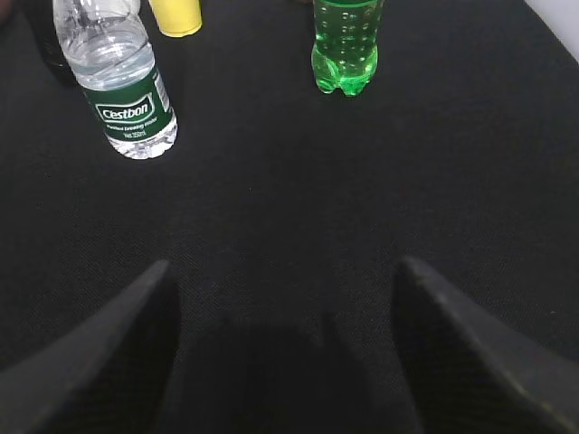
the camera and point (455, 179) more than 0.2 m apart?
yes

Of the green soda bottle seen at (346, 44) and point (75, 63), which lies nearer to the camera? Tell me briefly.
Looks like point (75, 63).

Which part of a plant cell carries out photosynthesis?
The chloroplast

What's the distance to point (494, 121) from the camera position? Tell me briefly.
Approximately 0.343 m.

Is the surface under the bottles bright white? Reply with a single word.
No

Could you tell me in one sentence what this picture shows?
A clear Cestbon water bottle with a green label, the bottom of a green bottle and part of a yellow object sit near the top of a black surface, with two blurry dark gripper fingers in the foreground.

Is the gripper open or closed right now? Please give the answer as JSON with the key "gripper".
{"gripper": "open"}

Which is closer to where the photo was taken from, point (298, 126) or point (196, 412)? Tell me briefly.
Point (196, 412) is the nearer one.

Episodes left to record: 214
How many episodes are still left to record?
214 episodes

